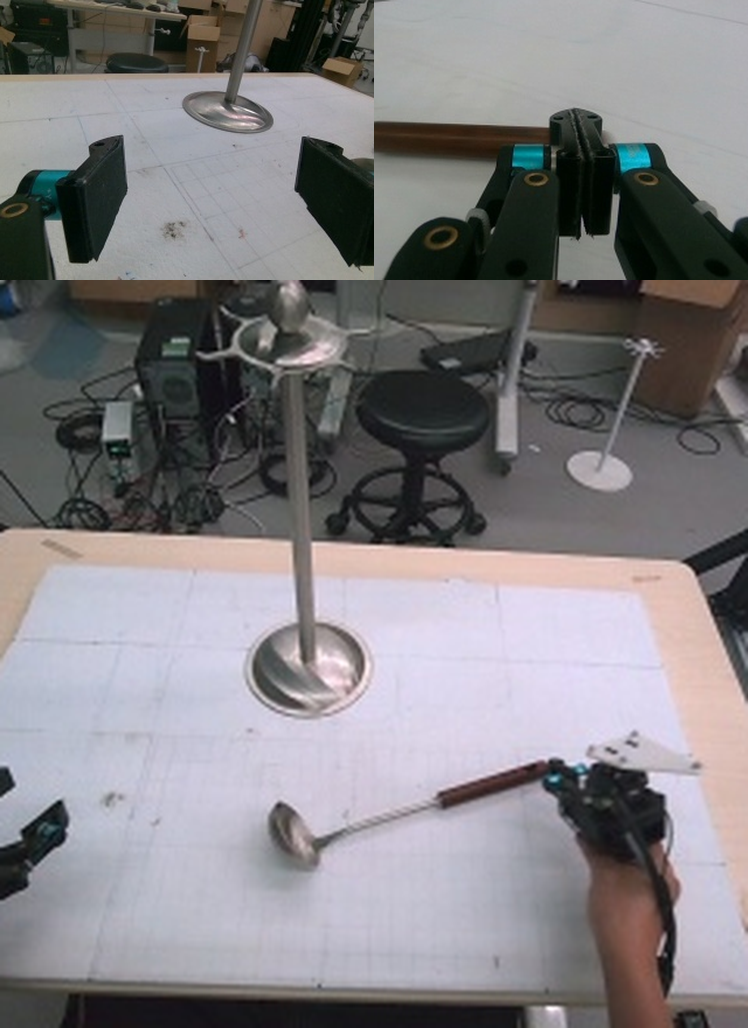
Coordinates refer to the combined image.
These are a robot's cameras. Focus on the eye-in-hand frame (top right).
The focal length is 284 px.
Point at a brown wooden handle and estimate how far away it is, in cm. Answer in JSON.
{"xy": [456, 138], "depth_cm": 14.6}
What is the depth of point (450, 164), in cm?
14.8
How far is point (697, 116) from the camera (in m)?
0.162
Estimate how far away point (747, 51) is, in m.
0.193
